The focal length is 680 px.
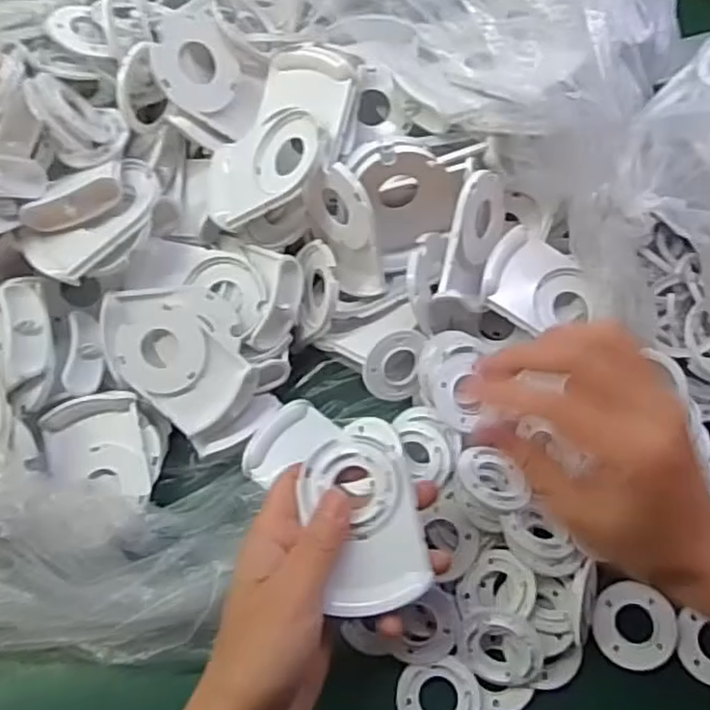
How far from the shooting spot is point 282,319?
1.378 ft

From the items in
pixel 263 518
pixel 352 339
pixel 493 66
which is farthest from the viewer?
pixel 352 339

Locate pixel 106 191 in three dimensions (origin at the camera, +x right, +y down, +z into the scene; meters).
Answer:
(-0.141, -0.092, 0.402)

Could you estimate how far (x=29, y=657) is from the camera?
15.12 inches

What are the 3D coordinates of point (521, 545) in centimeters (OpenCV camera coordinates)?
(8.9, 10.2, 35.0)

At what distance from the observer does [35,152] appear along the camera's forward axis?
41.7cm

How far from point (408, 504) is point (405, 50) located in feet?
0.954

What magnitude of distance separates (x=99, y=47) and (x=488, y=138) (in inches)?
9.09

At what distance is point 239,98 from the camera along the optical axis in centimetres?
43.8

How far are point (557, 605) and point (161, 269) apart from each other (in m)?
0.304

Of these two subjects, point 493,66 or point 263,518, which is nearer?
point 263,518

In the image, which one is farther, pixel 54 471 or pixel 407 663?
pixel 54 471

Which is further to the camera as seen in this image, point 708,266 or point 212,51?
point 212,51

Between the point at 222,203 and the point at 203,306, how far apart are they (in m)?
0.065

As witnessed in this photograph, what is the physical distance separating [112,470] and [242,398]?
0.282 ft

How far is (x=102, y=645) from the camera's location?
361 mm

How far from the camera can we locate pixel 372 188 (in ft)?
1.276

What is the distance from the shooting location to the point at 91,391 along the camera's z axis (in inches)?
16.22

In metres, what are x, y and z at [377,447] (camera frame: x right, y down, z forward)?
(0.011, 0.046, 0.334)

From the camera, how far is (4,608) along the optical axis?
0.350 meters

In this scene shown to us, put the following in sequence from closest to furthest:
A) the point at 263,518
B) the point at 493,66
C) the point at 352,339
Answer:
the point at 263,518 < the point at 493,66 < the point at 352,339

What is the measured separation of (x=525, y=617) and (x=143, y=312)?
10.95 inches

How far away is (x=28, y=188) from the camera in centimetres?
40.4
